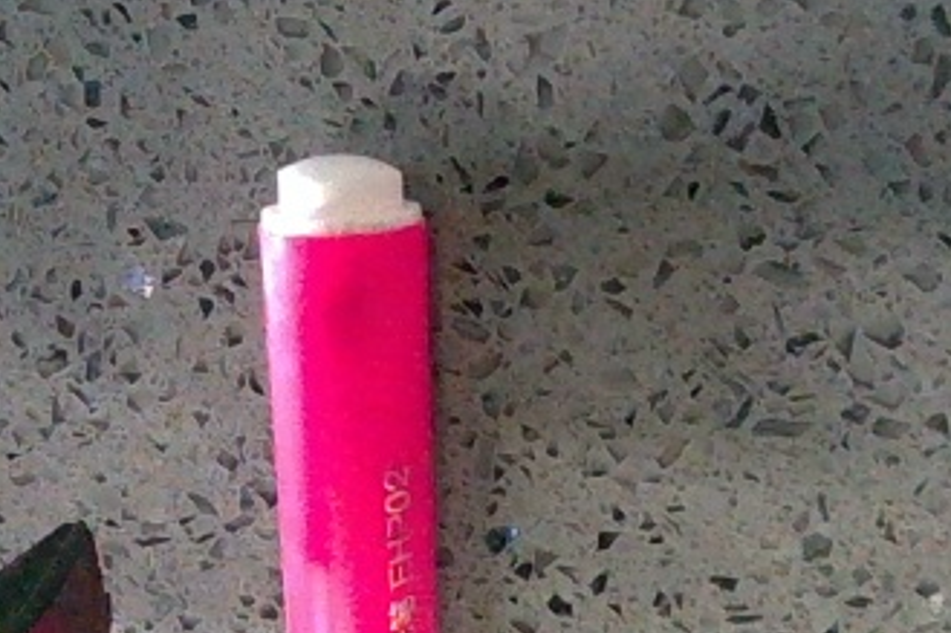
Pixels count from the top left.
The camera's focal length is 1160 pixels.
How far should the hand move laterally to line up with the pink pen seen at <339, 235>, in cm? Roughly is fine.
Maybe 2 centimetres to the left.
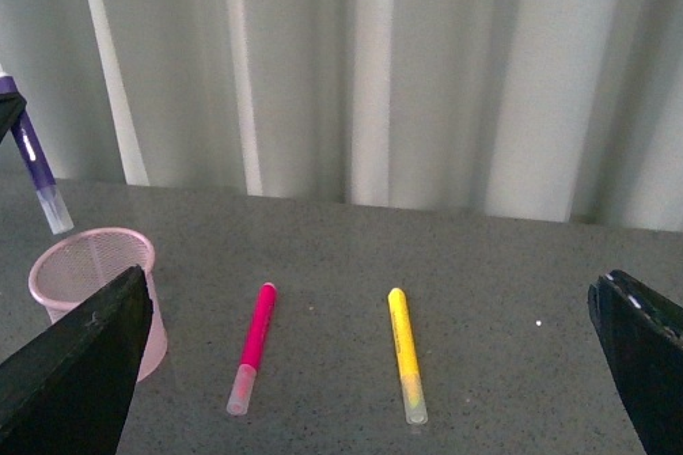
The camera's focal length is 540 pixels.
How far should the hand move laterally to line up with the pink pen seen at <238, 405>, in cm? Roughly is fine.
Maybe 7 centimetres to the left.
